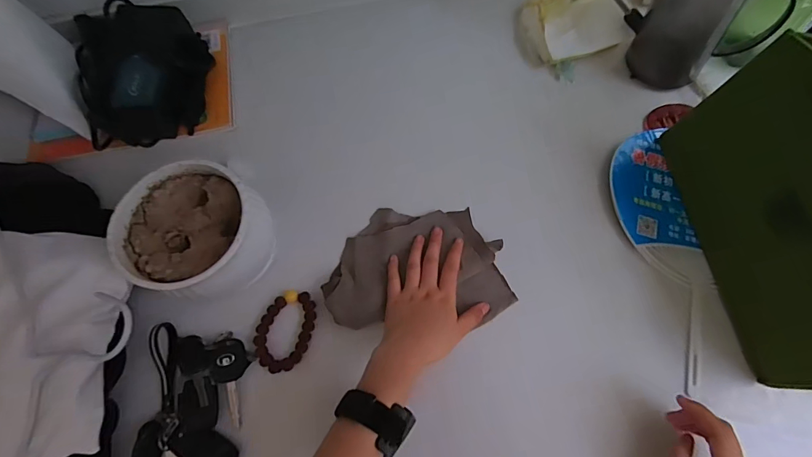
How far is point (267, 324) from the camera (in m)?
0.461
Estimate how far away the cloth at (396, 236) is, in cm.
48.3
